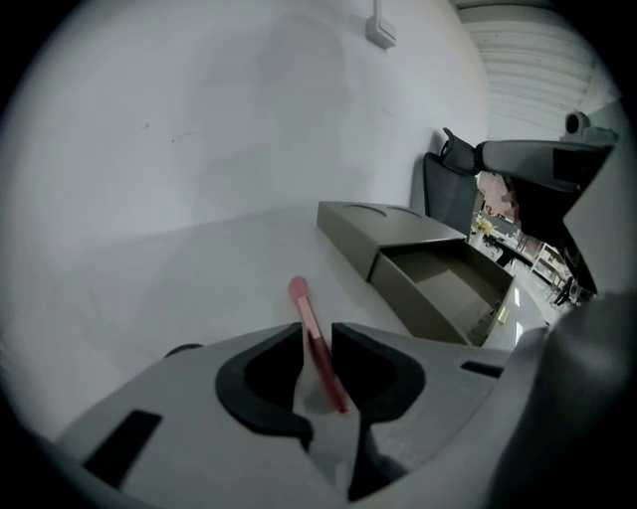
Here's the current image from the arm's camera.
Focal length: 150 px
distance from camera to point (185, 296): 0.124m
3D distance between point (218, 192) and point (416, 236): 0.357m
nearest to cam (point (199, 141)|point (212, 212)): point (199, 141)
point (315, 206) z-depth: 0.380m
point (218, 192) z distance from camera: 0.256m
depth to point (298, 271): 0.178m
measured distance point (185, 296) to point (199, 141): 0.273m
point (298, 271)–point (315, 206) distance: 0.249m
